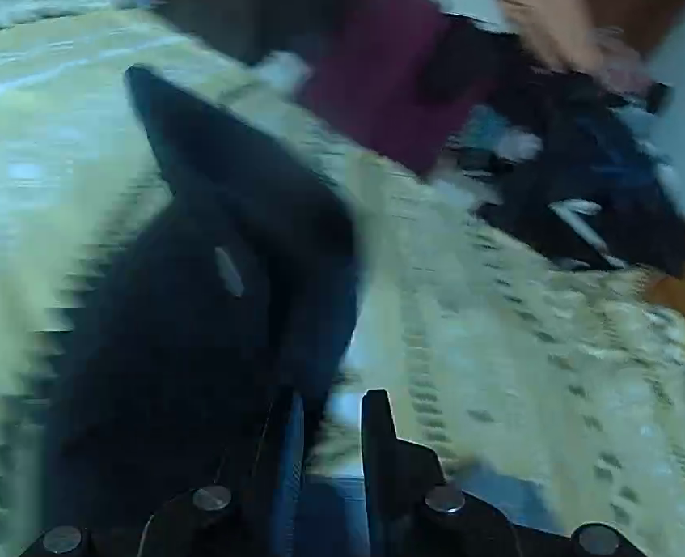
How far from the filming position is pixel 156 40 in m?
0.811

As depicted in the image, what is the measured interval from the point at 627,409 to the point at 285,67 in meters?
1.215

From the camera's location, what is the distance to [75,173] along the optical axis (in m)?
0.392

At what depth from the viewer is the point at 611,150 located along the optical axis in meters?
1.459

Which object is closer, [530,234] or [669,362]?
[669,362]

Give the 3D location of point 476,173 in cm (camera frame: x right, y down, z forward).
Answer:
(42.8, -33.5, 154.7)

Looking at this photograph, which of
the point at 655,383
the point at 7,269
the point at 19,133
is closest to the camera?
the point at 7,269

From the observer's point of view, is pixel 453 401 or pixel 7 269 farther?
pixel 453 401

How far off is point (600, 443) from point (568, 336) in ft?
1.181

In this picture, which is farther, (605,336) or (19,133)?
(605,336)

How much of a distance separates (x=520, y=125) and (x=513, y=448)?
1.249 m

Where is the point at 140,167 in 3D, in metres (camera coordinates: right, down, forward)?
(-0.204, -0.112, 0.471)

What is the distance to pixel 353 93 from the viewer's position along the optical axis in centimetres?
133.1

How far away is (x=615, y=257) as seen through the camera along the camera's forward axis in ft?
4.705

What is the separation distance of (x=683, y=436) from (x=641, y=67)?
1549 mm

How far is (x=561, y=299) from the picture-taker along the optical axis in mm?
1215

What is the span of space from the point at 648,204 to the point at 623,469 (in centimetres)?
111.7

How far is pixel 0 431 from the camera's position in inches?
7.87

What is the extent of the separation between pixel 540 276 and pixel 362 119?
2.152 ft

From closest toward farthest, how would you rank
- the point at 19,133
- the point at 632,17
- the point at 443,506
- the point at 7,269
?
the point at 443,506
the point at 7,269
the point at 19,133
the point at 632,17

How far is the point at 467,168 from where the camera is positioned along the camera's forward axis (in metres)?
1.546

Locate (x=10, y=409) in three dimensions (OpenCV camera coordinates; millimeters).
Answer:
(-171, 67, 212)

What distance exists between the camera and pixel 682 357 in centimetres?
108.6
